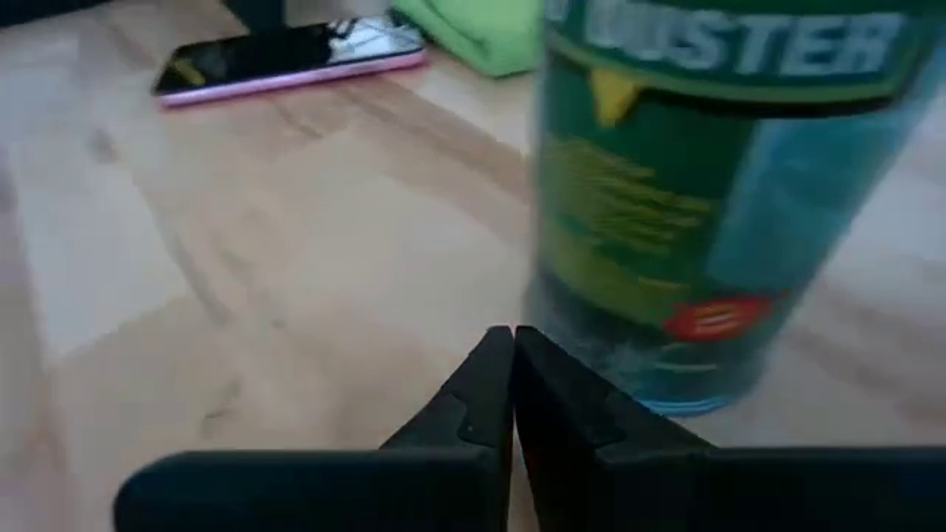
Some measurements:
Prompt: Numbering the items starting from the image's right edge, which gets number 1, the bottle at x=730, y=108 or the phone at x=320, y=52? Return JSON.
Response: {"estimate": "the bottle"}

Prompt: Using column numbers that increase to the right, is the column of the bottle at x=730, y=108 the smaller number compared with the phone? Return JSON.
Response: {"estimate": "no"}

